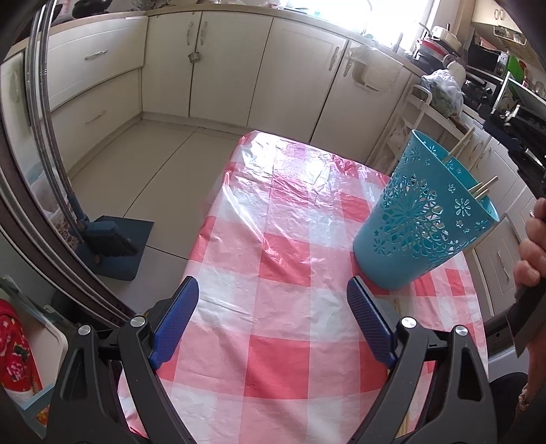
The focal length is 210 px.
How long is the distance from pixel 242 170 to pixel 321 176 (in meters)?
0.14

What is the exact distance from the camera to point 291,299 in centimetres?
19.7

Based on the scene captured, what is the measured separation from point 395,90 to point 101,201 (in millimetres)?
1528

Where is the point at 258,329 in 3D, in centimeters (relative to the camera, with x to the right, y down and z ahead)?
(-1.2, 9.5, 16.9)

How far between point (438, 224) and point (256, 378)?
0.20 m

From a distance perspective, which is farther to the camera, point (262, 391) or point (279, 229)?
point (279, 229)

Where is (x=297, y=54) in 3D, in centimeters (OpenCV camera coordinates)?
(13.1, -82.7, 79.0)

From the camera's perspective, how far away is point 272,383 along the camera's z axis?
5.42 inches

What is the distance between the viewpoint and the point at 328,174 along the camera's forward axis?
35.6cm

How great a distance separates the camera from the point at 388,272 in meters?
0.21

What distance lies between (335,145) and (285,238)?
3.565ft

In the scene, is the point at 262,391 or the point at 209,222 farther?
the point at 209,222

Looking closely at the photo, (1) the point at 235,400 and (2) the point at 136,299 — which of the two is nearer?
(1) the point at 235,400

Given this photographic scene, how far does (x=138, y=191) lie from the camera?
77.5 centimetres

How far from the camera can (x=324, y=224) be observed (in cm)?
27.5

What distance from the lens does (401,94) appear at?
2.663 feet

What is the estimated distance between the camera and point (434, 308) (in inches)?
8.77

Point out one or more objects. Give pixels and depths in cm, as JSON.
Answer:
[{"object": "checkered tabletop", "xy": [273, 260], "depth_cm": 22.1}, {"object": "blue cup", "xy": [423, 219], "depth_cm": 15.1}]
